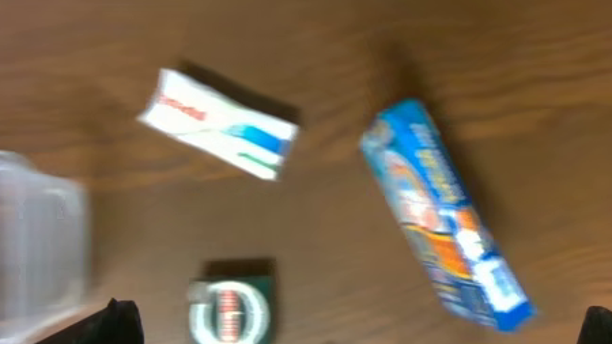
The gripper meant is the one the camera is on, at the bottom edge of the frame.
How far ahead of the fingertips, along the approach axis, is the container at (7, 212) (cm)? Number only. 25.0
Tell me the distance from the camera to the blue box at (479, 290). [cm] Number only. 29.8
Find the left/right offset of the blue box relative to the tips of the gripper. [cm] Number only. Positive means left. -8.0
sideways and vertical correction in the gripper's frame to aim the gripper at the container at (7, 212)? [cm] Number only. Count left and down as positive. (30.0, 11.0)
